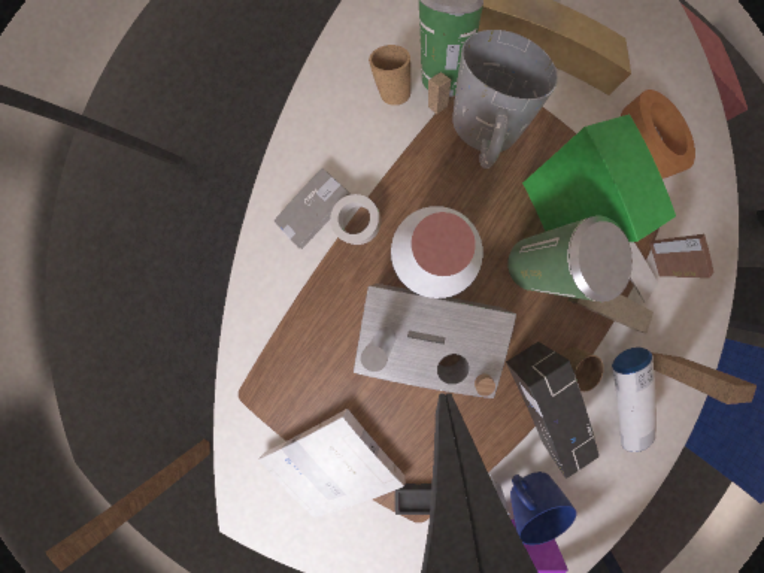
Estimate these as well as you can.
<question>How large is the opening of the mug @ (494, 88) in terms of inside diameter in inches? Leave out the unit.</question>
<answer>3</answer>
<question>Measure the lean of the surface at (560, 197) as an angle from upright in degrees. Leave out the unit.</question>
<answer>0</answer>
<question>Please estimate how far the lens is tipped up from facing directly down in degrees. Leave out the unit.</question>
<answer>8</answer>
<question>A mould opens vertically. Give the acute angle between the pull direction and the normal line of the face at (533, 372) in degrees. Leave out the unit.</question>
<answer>90</answer>
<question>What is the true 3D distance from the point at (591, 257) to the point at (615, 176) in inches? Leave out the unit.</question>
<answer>2</answer>
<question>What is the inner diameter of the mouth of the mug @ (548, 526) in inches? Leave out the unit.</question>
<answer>3</answer>
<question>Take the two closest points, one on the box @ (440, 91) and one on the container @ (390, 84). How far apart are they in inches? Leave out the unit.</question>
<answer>1</answer>
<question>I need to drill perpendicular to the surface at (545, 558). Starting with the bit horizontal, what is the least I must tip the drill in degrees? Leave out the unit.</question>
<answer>0</answer>
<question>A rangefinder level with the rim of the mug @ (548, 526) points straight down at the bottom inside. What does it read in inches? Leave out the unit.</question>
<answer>3</answer>
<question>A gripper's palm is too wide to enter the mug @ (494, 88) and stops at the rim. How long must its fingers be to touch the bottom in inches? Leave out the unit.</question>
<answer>4</answer>
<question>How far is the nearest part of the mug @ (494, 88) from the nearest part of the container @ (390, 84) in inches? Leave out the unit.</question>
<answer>2</answer>
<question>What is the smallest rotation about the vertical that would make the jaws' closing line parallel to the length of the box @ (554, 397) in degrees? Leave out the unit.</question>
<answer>59</answer>
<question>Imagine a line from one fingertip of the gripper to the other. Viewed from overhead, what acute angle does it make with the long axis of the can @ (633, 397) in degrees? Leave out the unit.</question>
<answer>65</answer>
